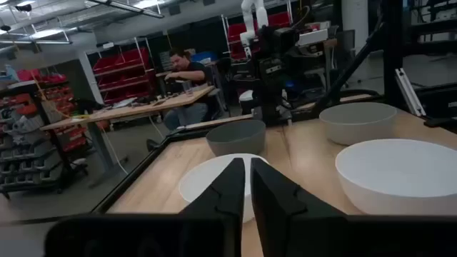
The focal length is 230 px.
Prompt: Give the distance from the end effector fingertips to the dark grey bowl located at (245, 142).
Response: 0.425m

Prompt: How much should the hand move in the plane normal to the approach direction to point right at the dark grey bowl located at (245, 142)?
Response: right by 0.023m and down by 0.152m

